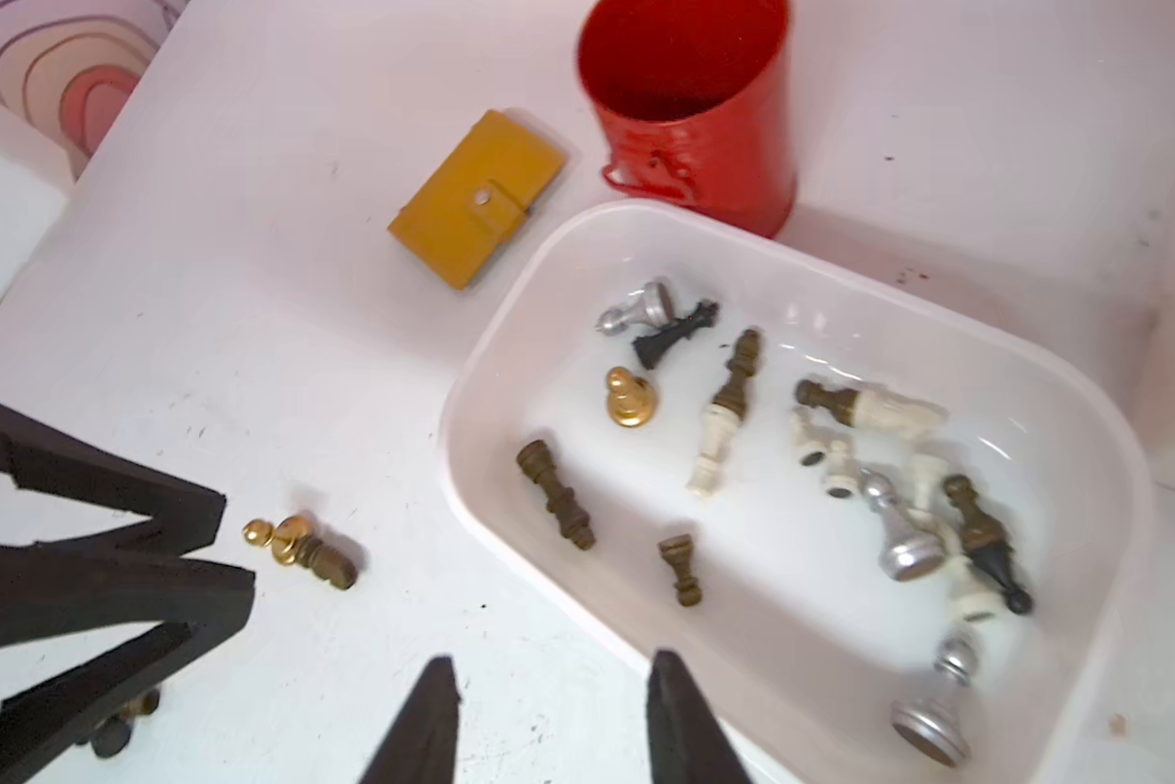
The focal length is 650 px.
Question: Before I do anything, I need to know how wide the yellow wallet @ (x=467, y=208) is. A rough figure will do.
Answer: 11 centimetres

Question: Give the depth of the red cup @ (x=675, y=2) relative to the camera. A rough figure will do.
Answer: 32 centimetres

